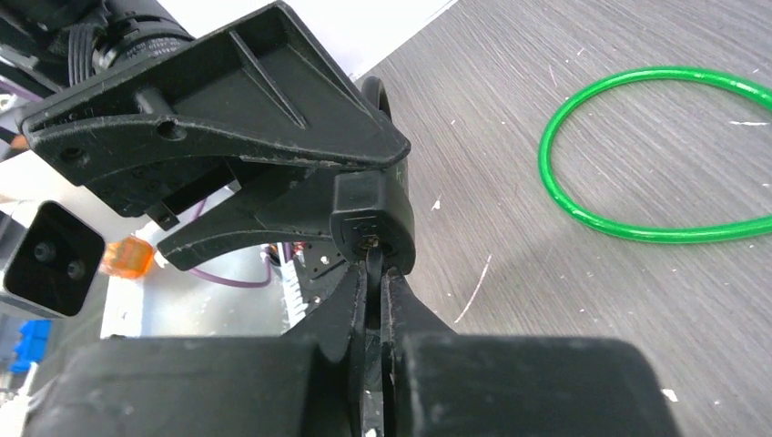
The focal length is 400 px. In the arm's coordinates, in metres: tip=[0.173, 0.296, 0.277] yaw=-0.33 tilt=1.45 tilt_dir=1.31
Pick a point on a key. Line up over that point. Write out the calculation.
Key: at (372, 273)
Where the gripper would land: (528, 381)
Gap right in the image ≈ 0.009 m, ignoring height (the point only appears left of the landing spot because of the viewpoint)
Gap up in the image ≈ -0.010 m, ignoring height (the point only appears above the landing spot because of the viewpoint)
Image right, in the arm's axes = (cos(yaw), sin(yaw)) = (cos(-0.33), sin(-0.33)) = (0.946, -0.324)
Image up, in the arm's axes = (-sin(yaw), cos(yaw)) = (0.324, 0.946)
Move = gap right * image right + gap up * image up = 0.009 * (0.946, -0.324) + (-0.010) * (0.324, 0.946) = (0.005, -0.012) m
Goal = tip + move = (0.173, 0.296) + (0.005, -0.012) = (0.178, 0.284) m
Distance to move = sqrt(0.005^2 + (-0.012)^2) = 0.013 m
Already lined up (within 0.02 m)? 0.013 < 0.02, so yes
